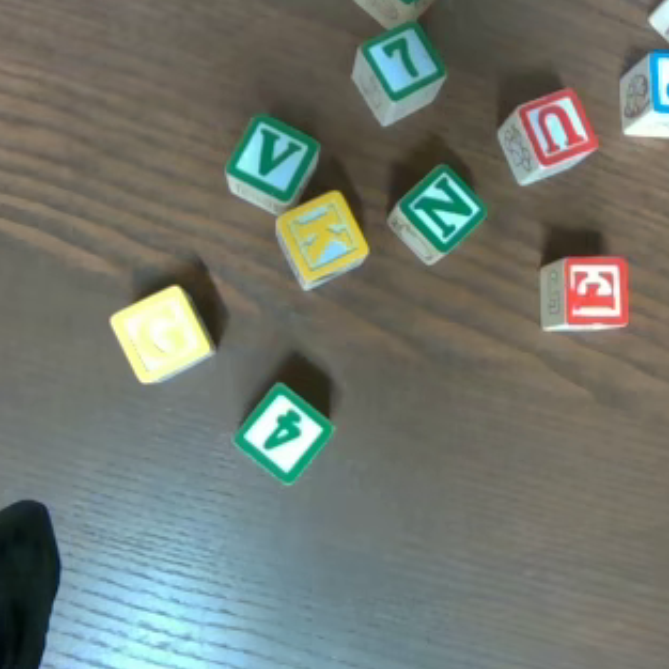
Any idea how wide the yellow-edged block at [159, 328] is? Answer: Approximately 0.031m.
